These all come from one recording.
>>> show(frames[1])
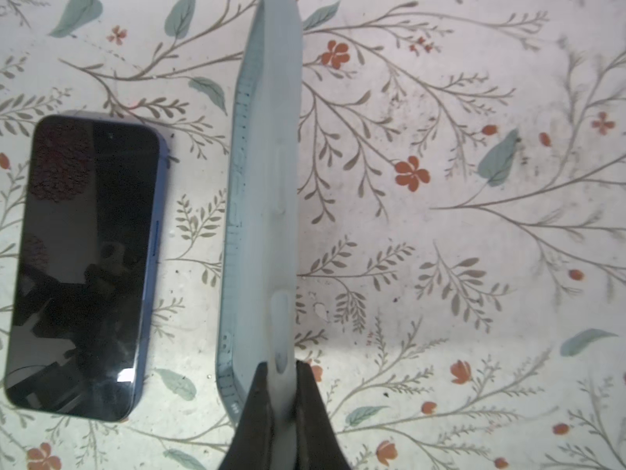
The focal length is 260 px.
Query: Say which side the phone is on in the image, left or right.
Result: left
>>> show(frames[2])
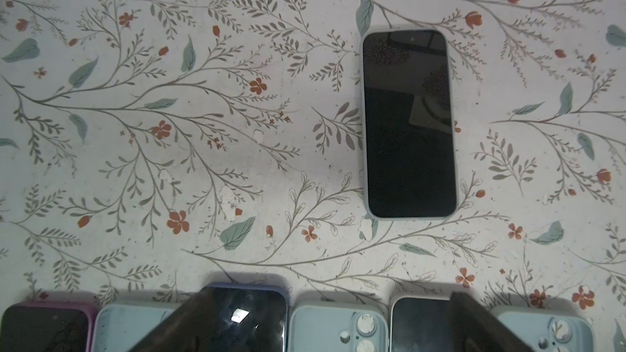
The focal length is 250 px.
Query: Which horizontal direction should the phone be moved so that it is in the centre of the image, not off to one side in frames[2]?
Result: left
